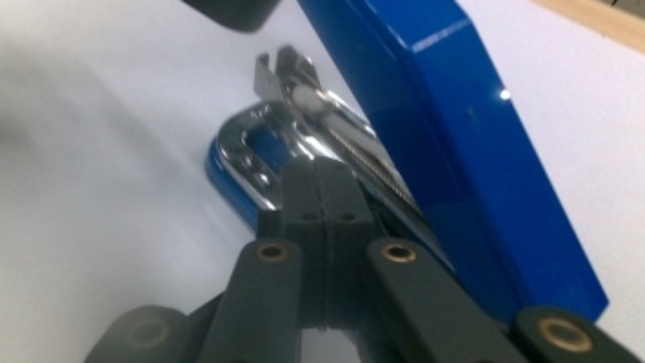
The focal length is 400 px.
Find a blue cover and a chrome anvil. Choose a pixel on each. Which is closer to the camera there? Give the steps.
Blue cover: at (438, 129), depth ~ 7.9 cm
Chrome anvil: at (251, 156), depth ~ 12.9 cm
Comparison: 7.9 < 12.9
Closer to the camera: blue cover
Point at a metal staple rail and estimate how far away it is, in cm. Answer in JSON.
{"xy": [320, 111], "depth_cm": 11.5}
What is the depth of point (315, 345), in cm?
10.6
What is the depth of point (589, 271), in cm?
8.0
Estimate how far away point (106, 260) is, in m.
0.12
